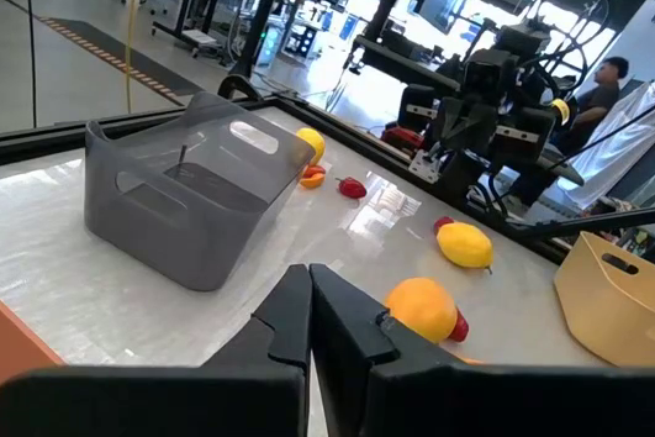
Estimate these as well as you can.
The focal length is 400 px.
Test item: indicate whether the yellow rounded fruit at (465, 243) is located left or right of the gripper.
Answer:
Right.
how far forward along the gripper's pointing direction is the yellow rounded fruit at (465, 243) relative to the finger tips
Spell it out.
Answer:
Three hundred fifty-five millimetres.
